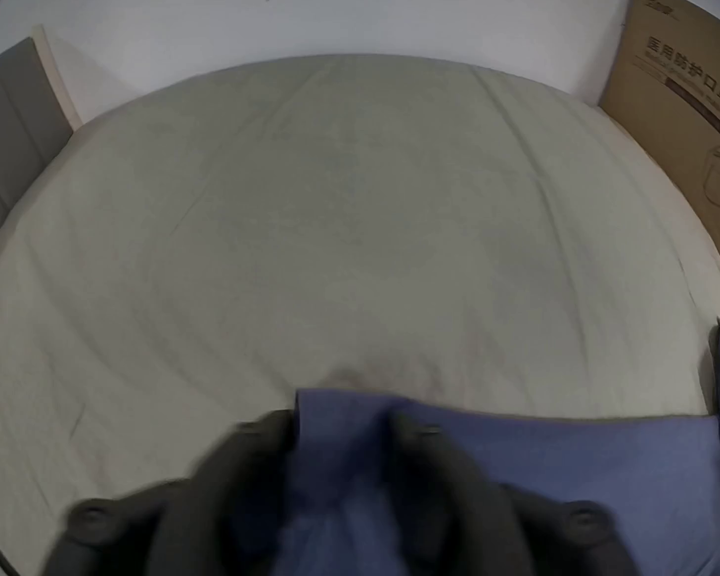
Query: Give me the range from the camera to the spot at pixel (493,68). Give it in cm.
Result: 48.3
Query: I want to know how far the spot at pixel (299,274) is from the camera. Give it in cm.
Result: 14.6
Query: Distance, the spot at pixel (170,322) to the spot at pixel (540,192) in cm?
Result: 28.5
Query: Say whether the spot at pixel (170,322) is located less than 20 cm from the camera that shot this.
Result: yes
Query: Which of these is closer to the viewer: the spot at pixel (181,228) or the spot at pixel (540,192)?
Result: spot at pixel (181,228)
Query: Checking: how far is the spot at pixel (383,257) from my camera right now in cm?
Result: 15.4
